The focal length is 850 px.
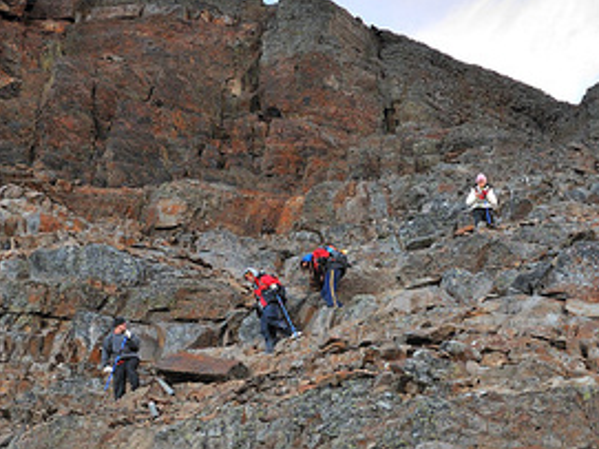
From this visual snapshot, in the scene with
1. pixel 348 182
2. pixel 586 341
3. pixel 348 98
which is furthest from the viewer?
pixel 348 98

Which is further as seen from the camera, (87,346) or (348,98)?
(348,98)

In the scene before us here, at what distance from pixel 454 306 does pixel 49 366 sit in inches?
325

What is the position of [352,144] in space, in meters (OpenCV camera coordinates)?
(1.79, -2.65, 28.92)

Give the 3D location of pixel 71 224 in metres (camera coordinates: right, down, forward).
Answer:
(-6.17, 0.02, 23.16)

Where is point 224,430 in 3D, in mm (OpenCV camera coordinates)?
(-949, 2596, 10605)

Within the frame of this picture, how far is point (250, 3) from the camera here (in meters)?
35.3

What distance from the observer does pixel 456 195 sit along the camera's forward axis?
916 inches

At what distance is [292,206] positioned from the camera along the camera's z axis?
2548cm

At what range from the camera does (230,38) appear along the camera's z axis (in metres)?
33.6

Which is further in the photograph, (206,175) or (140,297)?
(206,175)

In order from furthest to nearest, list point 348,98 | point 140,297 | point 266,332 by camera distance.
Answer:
point 348,98 → point 140,297 → point 266,332

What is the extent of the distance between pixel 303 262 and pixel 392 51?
20083 mm

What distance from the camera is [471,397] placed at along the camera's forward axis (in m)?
9.77

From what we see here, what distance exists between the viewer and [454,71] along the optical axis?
35.7m

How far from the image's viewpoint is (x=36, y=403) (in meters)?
14.7

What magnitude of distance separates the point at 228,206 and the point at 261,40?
10.6 meters

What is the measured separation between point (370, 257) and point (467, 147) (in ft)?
29.7

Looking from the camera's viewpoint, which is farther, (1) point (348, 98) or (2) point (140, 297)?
(1) point (348, 98)

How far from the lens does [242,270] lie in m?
22.0

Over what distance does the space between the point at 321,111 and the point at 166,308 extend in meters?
13.6

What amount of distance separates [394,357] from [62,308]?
31.0ft

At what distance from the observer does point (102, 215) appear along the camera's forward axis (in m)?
25.1
